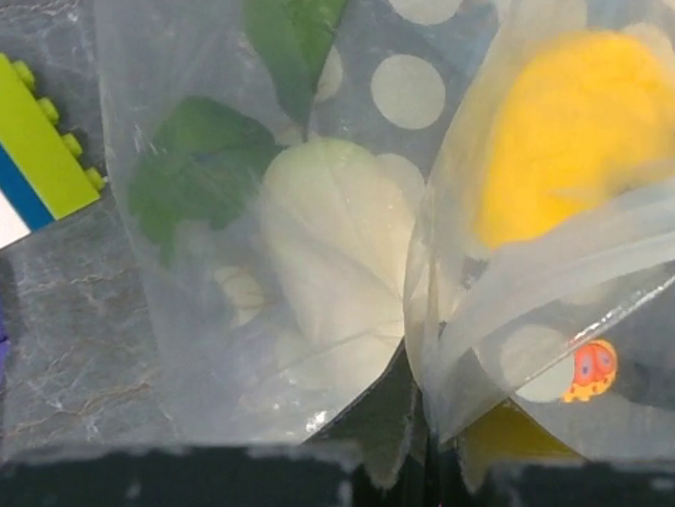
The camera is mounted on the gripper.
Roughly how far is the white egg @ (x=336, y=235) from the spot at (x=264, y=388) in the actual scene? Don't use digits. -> Nine centimetres.
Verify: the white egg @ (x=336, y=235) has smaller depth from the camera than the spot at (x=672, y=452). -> Yes.
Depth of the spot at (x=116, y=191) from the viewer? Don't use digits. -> Thirty-one centimetres.
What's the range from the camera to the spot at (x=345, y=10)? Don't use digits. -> Thirty-two centimetres.
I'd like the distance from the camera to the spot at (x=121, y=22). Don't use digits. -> Thirty centimetres.
